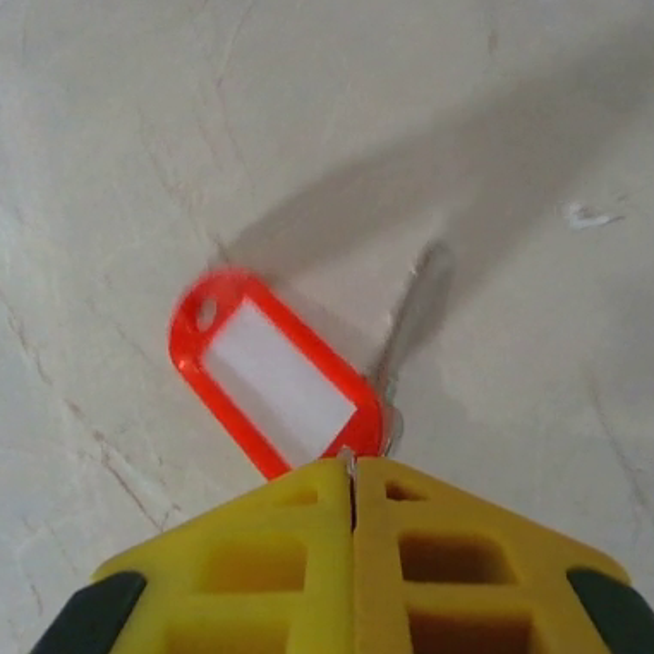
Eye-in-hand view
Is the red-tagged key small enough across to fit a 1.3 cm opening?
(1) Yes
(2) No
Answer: 2
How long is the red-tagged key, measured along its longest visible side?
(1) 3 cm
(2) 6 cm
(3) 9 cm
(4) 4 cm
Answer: 4
